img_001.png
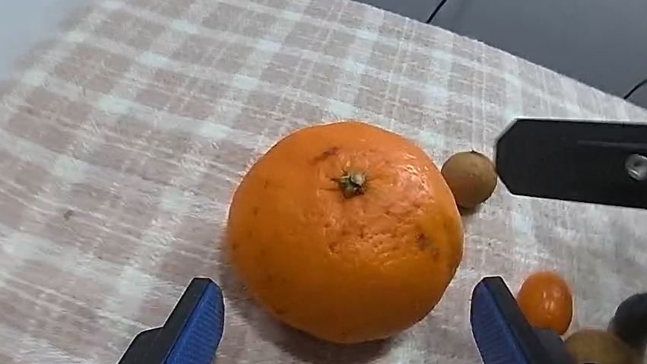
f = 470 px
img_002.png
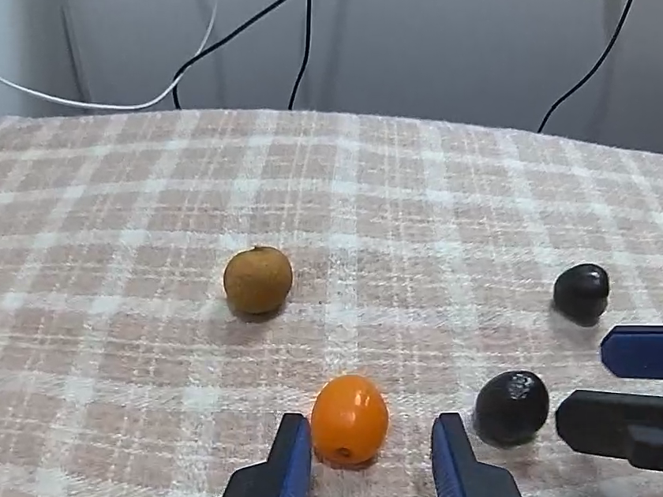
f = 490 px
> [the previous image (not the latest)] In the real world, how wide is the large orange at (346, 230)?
Approx. 6.7cm.
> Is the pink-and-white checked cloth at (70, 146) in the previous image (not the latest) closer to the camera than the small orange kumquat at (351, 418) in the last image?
Nope.
